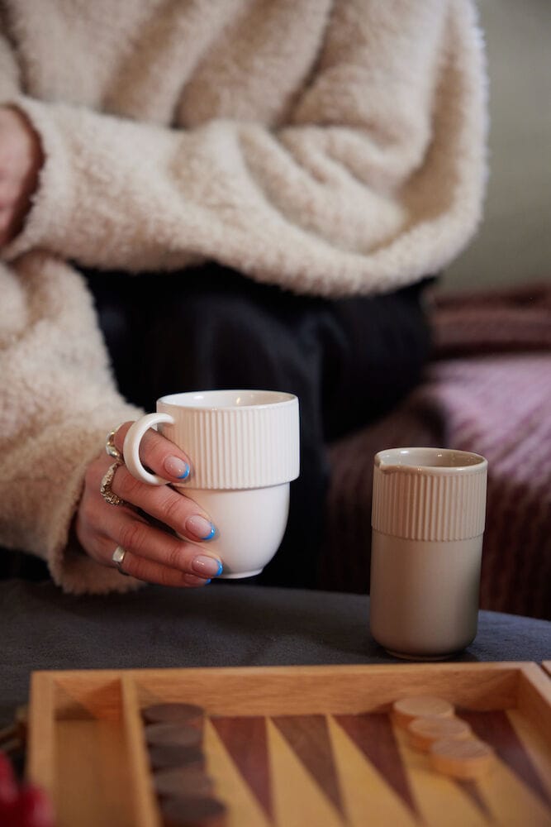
depth from camera for the dark wooden checker piece at pixel (173, 714)
(A) 642 mm
(B) 1374 mm
(A)

Of the two, the light wooden checker piece at pixel (462, 757) and the spot at (372, 652), which one is farther back?
(A) the light wooden checker piece at pixel (462, 757)
(B) the spot at (372, 652)
(B)

depth of the spot at (458, 505)
(A) 731 mm
(B) 1510 mm
(C) 3122 mm
(A)

